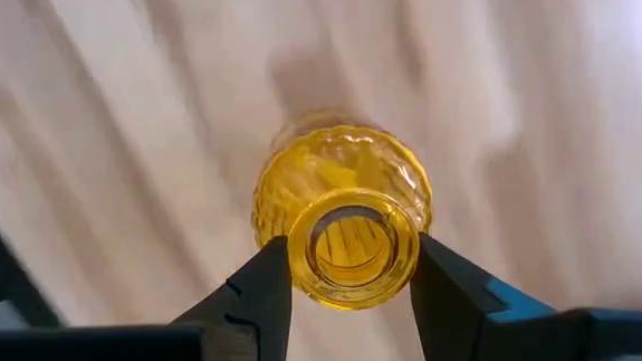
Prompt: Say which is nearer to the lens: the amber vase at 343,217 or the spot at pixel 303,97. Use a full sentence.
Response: Comparing the amber vase at 343,217 and the spot at pixel 303,97, the smaller distance from the camera belongs to the amber vase at 343,217.

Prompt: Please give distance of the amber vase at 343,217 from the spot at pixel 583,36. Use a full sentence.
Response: The segment joining the amber vase at 343,217 and the spot at pixel 583,36 has a length of 8.8 inches.

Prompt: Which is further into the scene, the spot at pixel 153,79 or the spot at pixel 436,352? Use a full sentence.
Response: Of the spot at pixel 153,79 and the spot at pixel 436,352, the one sitting further away is the spot at pixel 153,79.

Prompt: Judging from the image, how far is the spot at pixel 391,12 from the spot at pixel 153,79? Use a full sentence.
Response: The direct distance between the spot at pixel 391,12 and the spot at pixel 153,79 works out to 5.4 inches.

